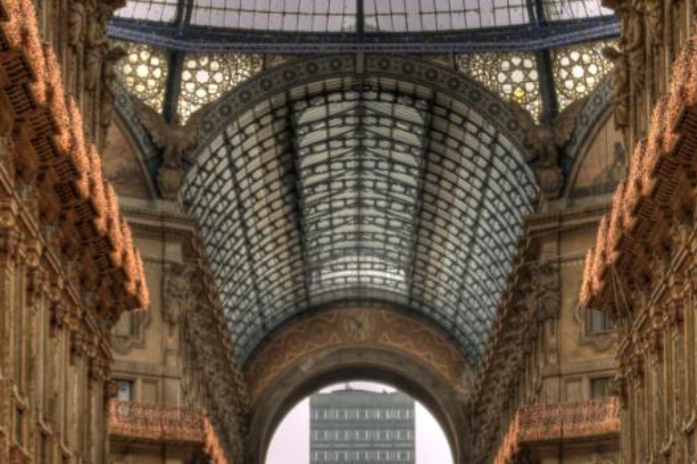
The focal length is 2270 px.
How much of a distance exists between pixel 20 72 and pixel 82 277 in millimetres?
16792

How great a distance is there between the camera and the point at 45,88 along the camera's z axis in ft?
152

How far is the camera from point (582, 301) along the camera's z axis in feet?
215

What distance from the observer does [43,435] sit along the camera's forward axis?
5182cm

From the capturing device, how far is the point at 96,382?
206ft

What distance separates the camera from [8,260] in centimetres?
4683

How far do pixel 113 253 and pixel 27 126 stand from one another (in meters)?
12.7

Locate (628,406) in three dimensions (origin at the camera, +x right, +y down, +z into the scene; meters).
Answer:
(7.78, 4.84, 62.91)

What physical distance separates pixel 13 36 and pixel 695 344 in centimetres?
1759

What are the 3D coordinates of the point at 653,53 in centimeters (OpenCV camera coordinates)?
(767, -448, 5698)

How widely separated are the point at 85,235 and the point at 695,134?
17.5 meters

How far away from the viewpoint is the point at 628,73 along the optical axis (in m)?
61.5

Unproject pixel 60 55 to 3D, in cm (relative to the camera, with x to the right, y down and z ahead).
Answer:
(-704, -432, 5580)

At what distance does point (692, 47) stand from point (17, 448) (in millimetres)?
16056

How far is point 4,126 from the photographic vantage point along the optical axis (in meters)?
46.0

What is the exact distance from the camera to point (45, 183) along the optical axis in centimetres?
5182

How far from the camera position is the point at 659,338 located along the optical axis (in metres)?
57.0
